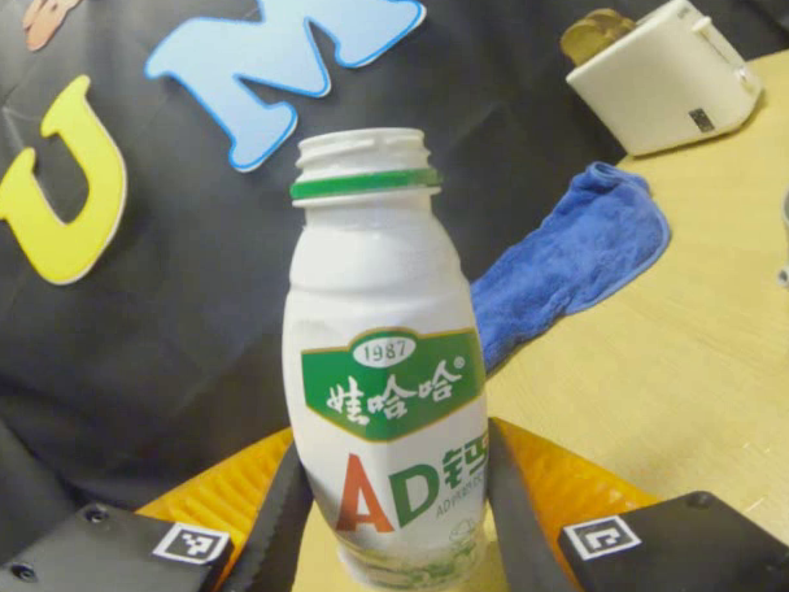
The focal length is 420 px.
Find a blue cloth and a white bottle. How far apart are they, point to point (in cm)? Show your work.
Blue cloth: at (597, 242), depth ≈ 40.9 cm
White bottle: at (383, 358), depth ≈ 8.9 cm
Offset across the image ≈ 22.9 cm
Depth offset = 40.9 - 8.9 = 32.0 cm
Total distance = √(offset across the image² + depth offset²) = √(22.9² + 32.0²) = 39.3 cm
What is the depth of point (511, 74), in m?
0.552
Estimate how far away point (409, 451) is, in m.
0.092
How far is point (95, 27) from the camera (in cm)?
54.6
